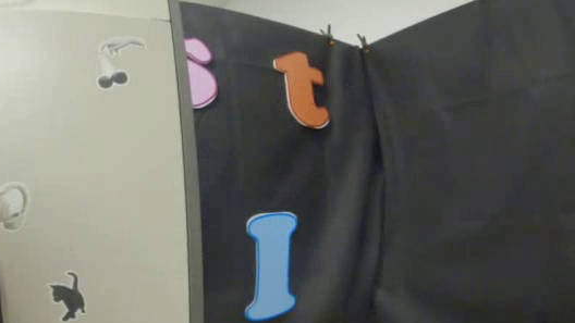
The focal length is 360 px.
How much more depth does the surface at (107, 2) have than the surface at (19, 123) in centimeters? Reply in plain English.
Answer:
The additional distance from the camera to the surface at (107, 2), beyond the surface at (19, 123), is 10.5 cm.
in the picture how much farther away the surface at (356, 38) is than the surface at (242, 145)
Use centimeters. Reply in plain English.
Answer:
The distance from the camera to the surface at (356, 38) minus the distance to the surface at (242, 145) comes out to 39.0 cm.
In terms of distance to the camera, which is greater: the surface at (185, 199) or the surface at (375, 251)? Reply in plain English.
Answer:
Given the surface at (185, 199) and the surface at (375, 251), the farther one from the lens is the surface at (375, 251).
